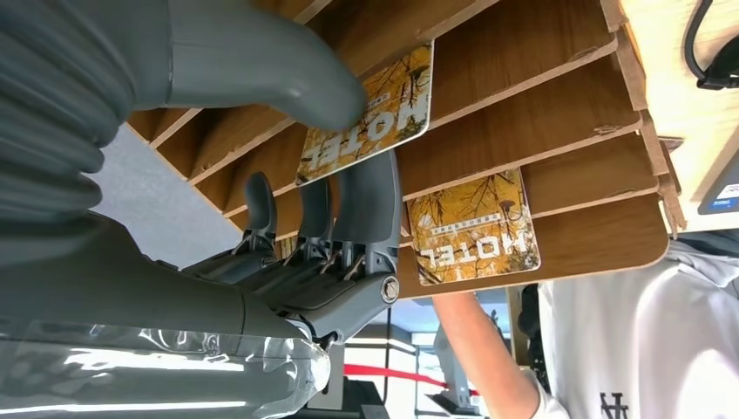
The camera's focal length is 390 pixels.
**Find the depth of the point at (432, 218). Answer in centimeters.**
Around 15.8 centimeters.

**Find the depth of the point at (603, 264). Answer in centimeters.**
The depth is 14.1 centimeters.

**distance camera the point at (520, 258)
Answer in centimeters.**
Depth: 13.9 centimeters.

